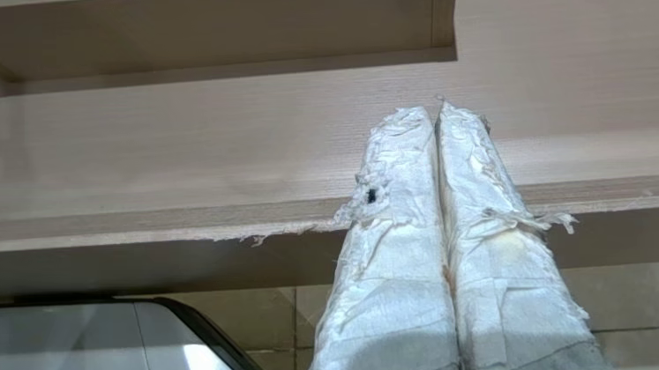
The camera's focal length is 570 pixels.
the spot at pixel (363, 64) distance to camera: 511 millimetres
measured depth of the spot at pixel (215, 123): 517 millimetres
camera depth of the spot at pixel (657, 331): 646 millimetres
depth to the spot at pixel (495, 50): 496 millimetres
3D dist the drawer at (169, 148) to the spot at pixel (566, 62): 359 millimetres
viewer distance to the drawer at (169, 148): 518 millimetres
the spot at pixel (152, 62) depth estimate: 524 millimetres
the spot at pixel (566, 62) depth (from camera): 483 millimetres
